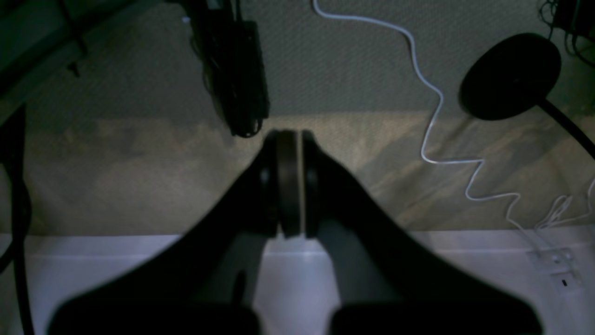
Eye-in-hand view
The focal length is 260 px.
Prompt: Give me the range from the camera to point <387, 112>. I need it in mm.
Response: 653

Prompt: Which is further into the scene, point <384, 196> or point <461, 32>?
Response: point <384, 196>

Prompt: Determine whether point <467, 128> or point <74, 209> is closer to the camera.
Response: point <467, 128>

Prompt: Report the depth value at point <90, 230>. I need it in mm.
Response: 905

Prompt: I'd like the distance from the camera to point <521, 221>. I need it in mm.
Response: 954

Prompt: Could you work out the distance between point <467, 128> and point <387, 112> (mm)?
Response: 232

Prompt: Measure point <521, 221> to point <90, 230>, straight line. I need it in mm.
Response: 1590

